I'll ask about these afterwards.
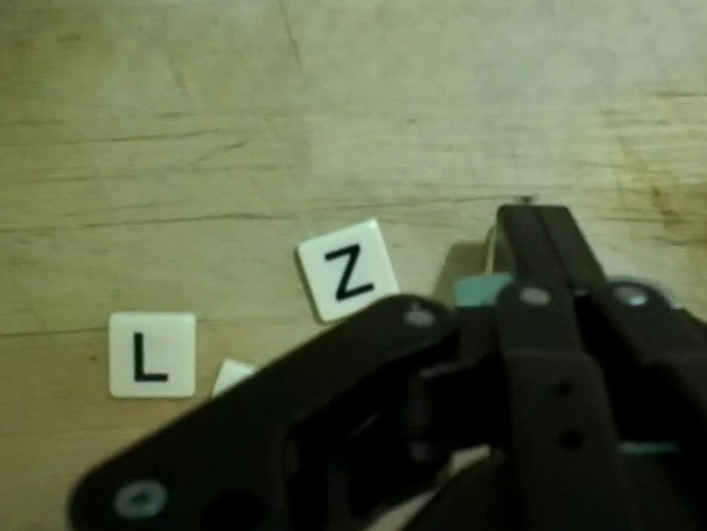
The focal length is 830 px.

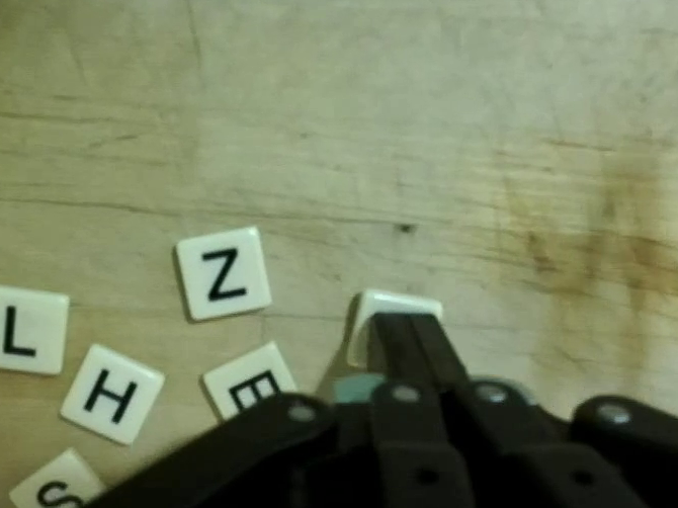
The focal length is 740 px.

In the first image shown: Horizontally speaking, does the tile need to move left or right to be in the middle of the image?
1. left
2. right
2.
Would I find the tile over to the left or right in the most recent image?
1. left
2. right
1.
